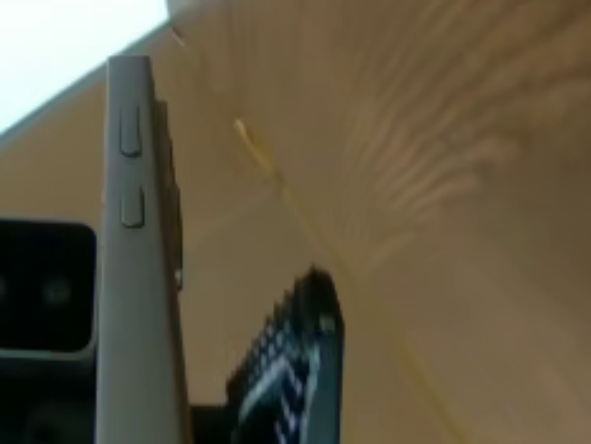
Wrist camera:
Less than 60 cm from the camera: is that where the spot at (46, 97) is? Return a boolean.
Answer: false
the depth at the spot at (305, 166)?
Answer: Measured from the camera, the spot at (305, 166) is 76.5 cm away.
Tell me the distance from the camera to the spot at (77, 74).
Answer: The photo places the spot at (77, 74) at a depth of 86.8 cm.
Give the 3D distance separating the spot at (186, 267) and the spot at (513, 374).
Answer: In the real scene, the spot at (186, 267) and the spot at (513, 374) are separated by 38.7 cm, point to point.
Estimate, in the real 3D scene, the distance from the spot at (77, 74) to the spot at (305, 166).
Answer: The 3D distance between the spot at (77, 74) and the spot at (305, 166) comes to 28.2 cm.
depth of the spot at (186, 267)
Answer: The camera is separated from the spot at (186, 267) by 86.9 cm.
i need the depth for the spot at (396, 315)
Answer: The distance between the lens and the spot at (396, 315) is 79.5 cm.
